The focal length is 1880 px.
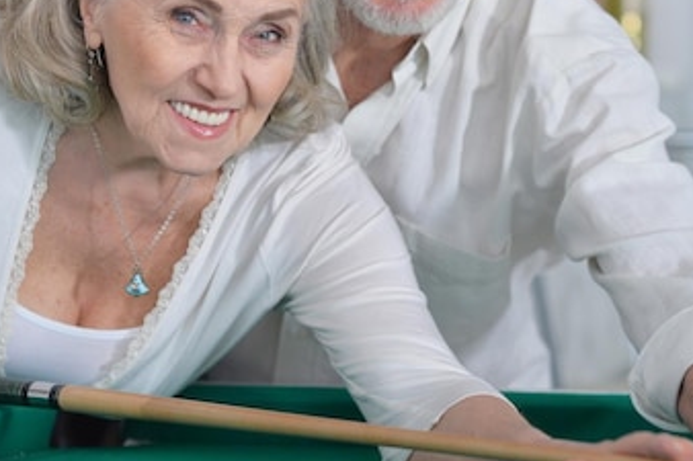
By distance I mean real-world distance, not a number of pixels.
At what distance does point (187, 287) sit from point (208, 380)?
14.7 inches

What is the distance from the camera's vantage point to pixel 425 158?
7.24ft

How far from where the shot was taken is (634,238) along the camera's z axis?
1903 millimetres

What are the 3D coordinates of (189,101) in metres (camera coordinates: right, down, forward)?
(-0.15, -0.12, 1.79)

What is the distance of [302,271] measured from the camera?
188cm

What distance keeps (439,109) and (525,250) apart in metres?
0.24

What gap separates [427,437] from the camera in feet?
4.75

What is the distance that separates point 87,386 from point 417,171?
1.77 feet

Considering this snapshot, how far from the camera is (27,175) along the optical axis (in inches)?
73.9

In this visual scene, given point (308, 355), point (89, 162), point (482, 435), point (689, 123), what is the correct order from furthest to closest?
1. point (689, 123)
2. point (308, 355)
3. point (89, 162)
4. point (482, 435)

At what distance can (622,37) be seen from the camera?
215 centimetres

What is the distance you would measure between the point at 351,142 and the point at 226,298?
34 cm

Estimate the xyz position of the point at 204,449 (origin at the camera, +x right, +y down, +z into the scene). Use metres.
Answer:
(-0.13, 0.20, 1.76)

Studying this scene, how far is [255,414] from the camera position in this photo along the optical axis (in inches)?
62.1

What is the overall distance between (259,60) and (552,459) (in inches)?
22.7

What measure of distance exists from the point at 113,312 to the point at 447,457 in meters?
0.45

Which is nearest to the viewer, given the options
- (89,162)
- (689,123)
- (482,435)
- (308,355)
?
(482,435)

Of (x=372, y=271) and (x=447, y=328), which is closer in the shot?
(x=372, y=271)

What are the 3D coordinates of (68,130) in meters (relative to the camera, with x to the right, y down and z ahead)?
(-0.29, -0.10, 1.93)

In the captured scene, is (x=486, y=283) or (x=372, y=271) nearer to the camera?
(x=372, y=271)

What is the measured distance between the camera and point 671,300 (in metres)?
1.83

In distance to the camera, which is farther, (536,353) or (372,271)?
(536,353)

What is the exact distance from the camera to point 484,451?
4.68 ft
